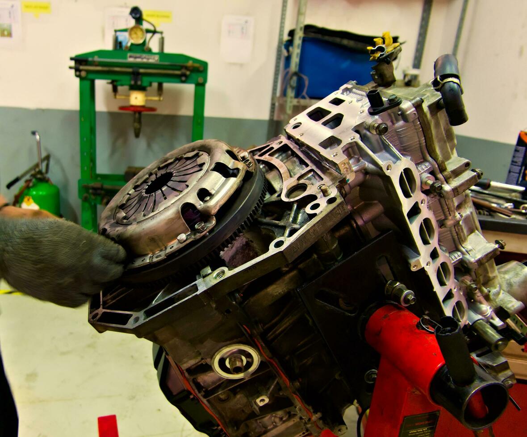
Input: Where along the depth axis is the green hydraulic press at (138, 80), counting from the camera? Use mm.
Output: Looks like 3035mm.
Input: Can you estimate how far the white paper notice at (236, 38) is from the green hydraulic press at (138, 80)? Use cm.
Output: Close to 78.3cm.
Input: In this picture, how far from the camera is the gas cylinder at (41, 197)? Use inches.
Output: Approximately 133.3in.
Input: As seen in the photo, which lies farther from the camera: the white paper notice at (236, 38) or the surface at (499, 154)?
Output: The white paper notice at (236, 38), it's more distant.
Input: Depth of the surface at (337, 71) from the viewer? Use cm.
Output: 325.7cm.
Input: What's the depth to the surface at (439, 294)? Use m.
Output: It's roughly 1.720m from the lens.
